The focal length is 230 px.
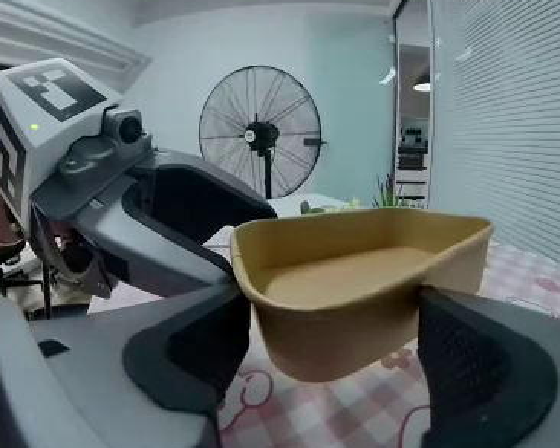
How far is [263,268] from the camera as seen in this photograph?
175 mm

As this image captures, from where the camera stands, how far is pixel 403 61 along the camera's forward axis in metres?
1.78

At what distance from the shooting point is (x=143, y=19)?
2099mm

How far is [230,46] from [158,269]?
2700 millimetres

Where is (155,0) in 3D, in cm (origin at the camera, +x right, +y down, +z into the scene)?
(-176.9, -261.6, 200.2)

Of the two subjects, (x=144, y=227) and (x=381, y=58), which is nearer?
(x=144, y=227)

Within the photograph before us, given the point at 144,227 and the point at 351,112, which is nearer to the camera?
the point at 144,227

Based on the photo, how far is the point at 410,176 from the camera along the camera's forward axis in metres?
2.19

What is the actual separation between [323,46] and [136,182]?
2.45 metres

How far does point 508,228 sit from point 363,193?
5.574 ft

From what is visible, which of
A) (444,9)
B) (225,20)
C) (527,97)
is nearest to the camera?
(527,97)

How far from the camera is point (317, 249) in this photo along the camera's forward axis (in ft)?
0.61

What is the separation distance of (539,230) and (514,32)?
2.323 ft

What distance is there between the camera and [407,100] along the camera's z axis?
6.240 feet

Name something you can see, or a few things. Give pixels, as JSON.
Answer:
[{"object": "standing fan", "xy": [259, 135]}]

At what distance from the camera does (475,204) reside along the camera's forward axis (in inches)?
31.93

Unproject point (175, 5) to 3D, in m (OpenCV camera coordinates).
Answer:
(-1.425, -2.458, 1.975)

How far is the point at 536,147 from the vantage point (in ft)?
1.37
